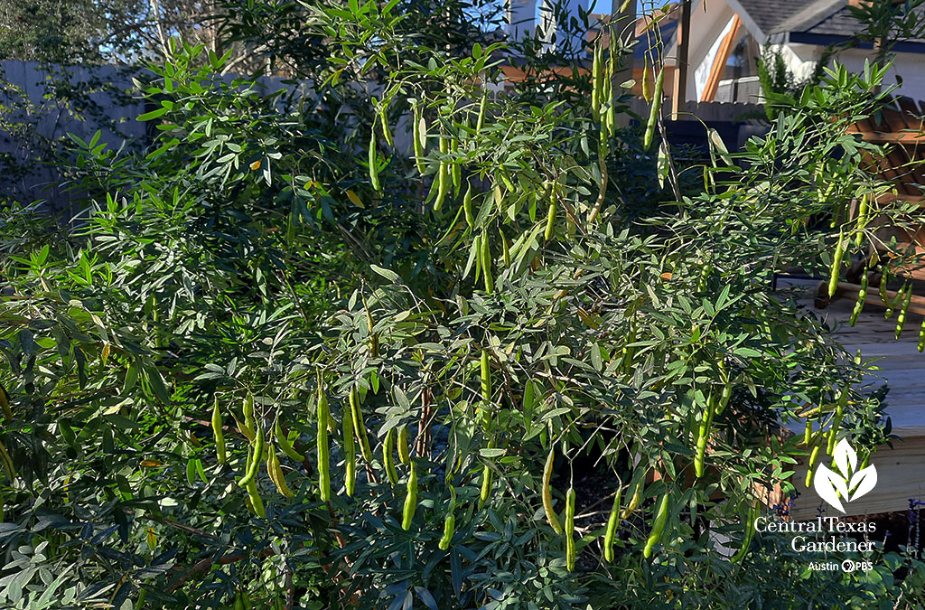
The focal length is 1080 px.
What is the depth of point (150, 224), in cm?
178.1
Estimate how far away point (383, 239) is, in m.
2.000
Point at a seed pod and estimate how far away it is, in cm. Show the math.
Pixel: (323, 448)
Opposite edges: (319, 387), (324, 501)
Span in pixels = √((324 − 319)² + (501 − 387)²) = 114 px
True span ≈ 15.0 cm
Depth = focal length × true span ÷ span in pixels = 1080 × 15.0 ÷ 114 = 142.1 cm
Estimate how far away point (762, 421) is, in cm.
208.3
